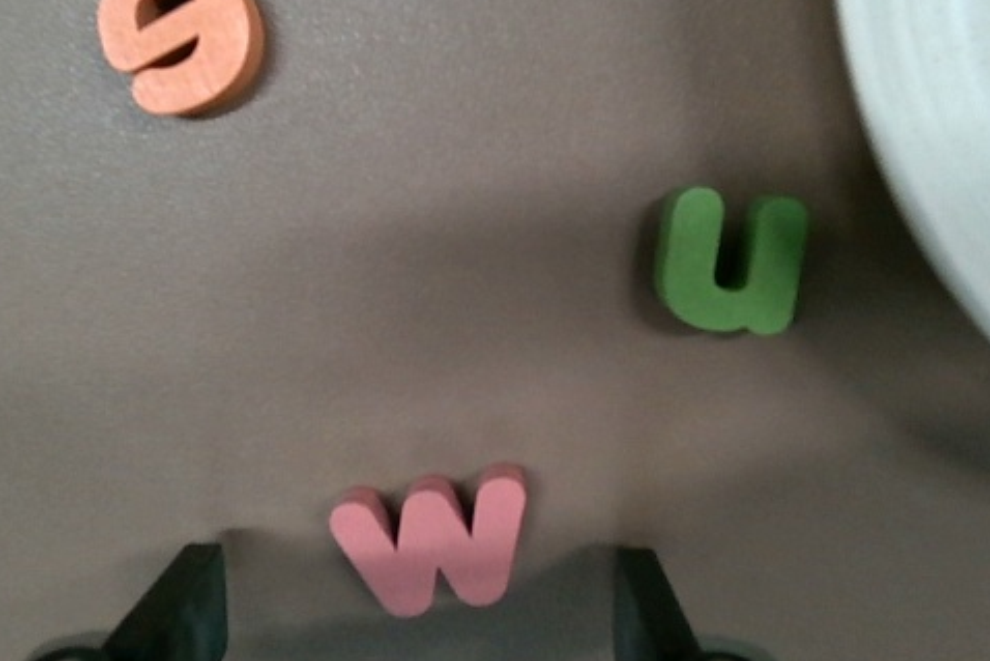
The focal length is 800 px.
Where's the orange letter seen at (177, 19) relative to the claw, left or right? left
